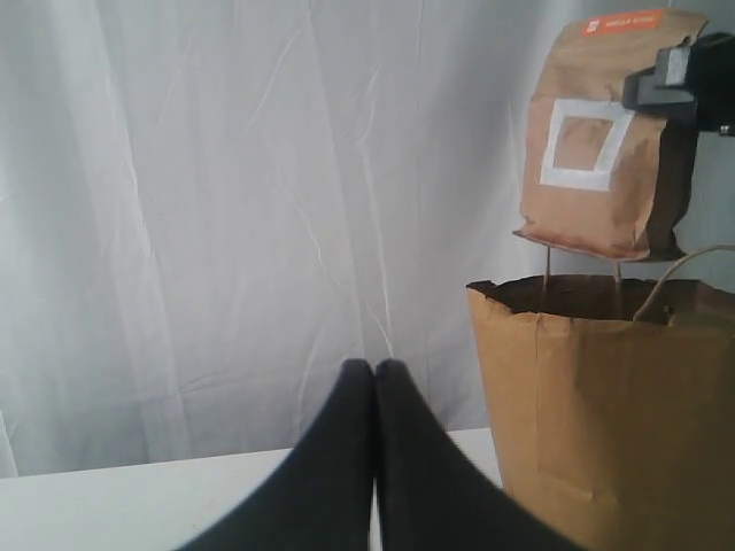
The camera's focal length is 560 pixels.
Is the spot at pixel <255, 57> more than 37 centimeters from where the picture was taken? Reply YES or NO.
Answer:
YES
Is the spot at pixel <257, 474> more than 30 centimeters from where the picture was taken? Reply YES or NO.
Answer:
YES
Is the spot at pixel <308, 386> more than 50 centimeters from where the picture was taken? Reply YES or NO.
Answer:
YES
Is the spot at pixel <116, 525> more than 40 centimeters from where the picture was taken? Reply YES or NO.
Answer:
YES
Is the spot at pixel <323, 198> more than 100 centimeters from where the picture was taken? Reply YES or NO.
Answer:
NO
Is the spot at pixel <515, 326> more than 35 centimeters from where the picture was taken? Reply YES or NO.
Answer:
YES
